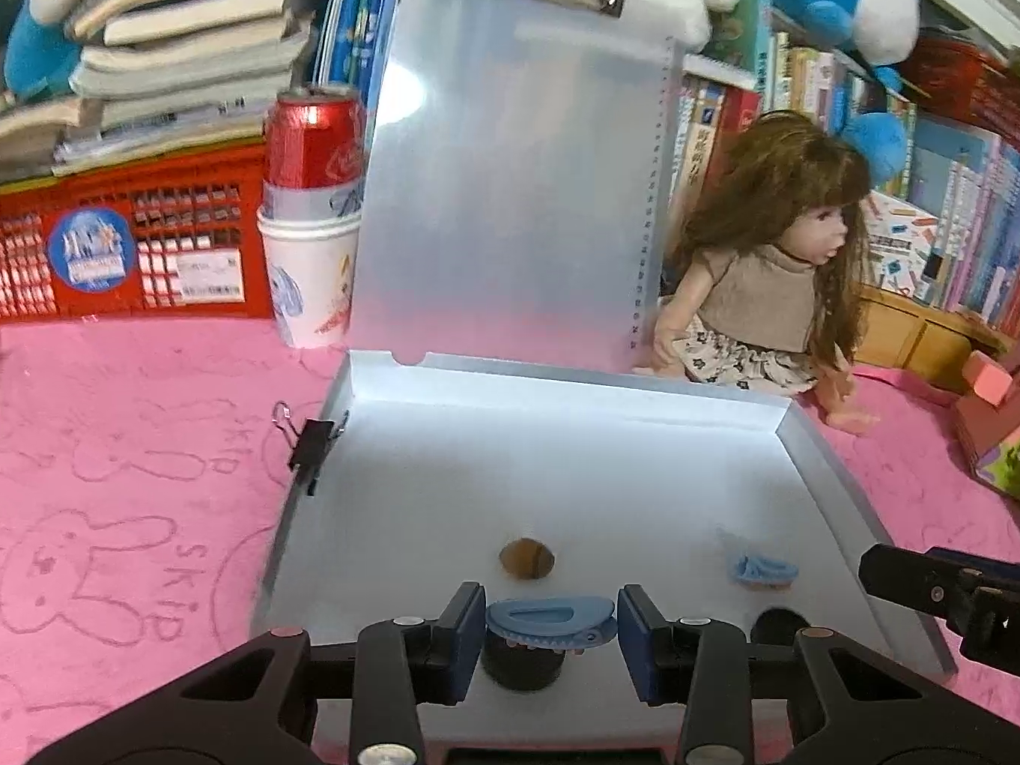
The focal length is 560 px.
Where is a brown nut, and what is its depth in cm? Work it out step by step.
Position in the image: (526, 558)
Edge pixels: (499, 559), (554, 559)
Size in the image = 554 - 499 = 55 px
Actual size ≈ 2.5 cm
Distance = focal length · actual size / size in the image = 560 · 2.5 / 55 = 25.5 cm
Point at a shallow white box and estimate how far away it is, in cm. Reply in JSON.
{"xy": [379, 410], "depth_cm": 32.1}
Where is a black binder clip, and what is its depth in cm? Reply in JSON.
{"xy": [311, 447], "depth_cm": 24.3}
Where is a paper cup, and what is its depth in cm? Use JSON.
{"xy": [311, 215], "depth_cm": 30.6}
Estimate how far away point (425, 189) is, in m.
0.345
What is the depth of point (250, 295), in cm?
38.6
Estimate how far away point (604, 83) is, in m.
0.349
